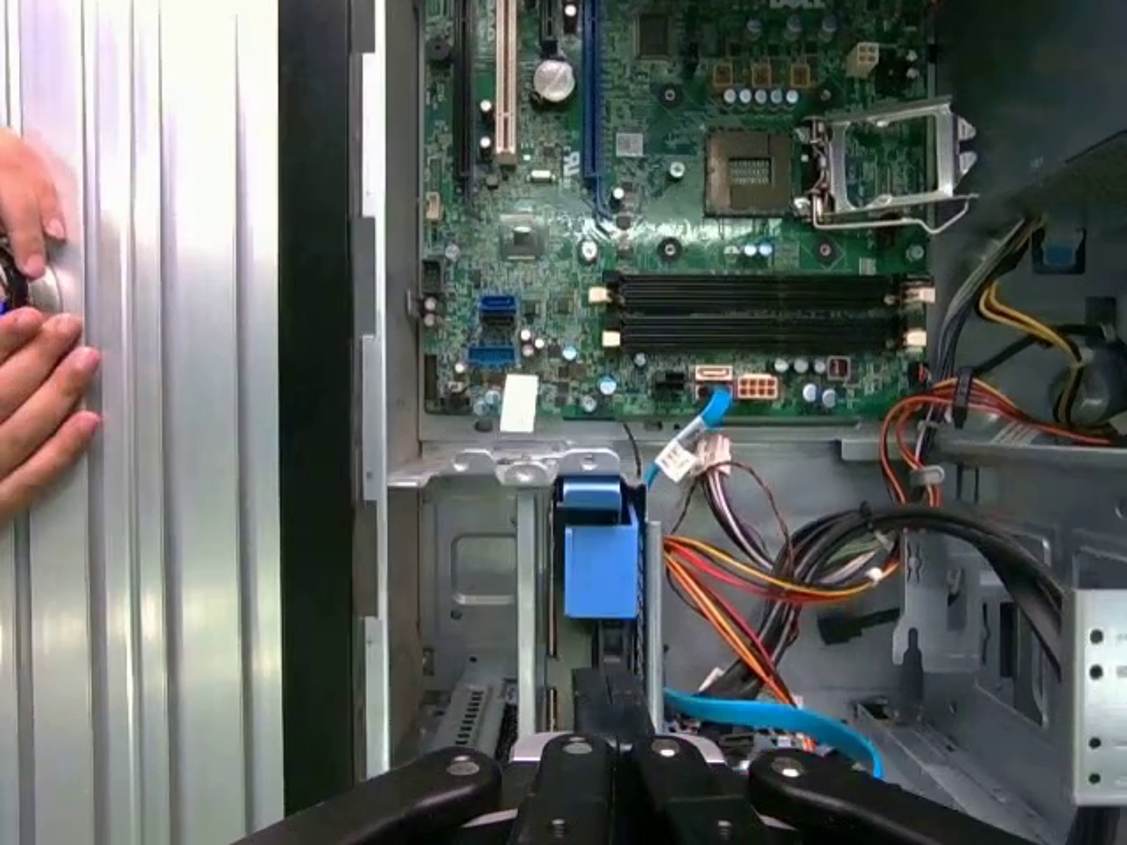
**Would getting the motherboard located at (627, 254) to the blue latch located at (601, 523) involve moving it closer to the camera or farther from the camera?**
closer

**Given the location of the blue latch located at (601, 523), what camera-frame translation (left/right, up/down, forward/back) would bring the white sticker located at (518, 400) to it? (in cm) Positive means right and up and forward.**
2.9, -3.9, -8.1

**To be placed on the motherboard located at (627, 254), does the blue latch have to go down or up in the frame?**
up

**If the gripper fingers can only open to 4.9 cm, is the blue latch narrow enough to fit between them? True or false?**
true

